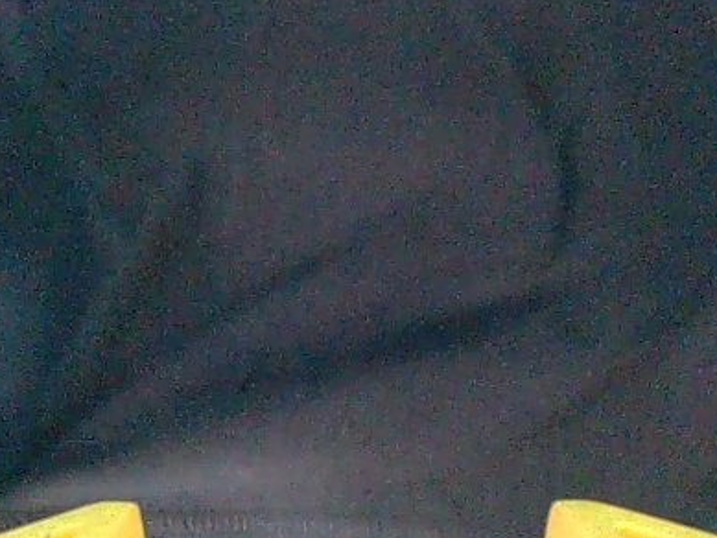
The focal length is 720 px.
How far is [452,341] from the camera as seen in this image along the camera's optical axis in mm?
232

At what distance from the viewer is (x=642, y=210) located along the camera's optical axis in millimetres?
213

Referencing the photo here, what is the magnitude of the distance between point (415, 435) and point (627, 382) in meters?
0.07

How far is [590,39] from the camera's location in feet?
0.74

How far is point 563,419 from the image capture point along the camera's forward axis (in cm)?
21.5

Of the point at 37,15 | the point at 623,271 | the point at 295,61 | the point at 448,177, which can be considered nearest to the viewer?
the point at 623,271

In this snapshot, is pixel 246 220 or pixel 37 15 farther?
pixel 37 15

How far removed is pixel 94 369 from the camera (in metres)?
0.29

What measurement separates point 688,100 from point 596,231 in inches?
1.79

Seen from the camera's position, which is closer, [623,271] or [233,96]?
[623,271]

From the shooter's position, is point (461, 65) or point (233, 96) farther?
point (233, 96)

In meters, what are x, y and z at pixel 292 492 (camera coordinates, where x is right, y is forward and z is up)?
(-0.023, 0.249, -0.078)

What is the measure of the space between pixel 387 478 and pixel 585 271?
0.09m

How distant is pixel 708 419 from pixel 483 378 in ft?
0.21

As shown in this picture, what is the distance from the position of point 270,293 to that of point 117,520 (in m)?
0.18

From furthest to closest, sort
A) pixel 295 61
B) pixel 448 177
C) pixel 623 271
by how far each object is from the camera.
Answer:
pixel 295 61, pixel 448 177, pixel 623 271

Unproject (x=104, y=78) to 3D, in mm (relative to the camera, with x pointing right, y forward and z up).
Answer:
(-112, 314, 84)

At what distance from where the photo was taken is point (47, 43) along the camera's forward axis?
333 mm

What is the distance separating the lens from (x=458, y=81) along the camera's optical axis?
0.797 ft

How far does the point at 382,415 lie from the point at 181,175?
0.415ft

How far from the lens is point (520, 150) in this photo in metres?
0.23

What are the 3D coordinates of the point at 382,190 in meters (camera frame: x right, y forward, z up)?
(0.008, 0.250, 0.027)

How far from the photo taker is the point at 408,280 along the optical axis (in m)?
0.24
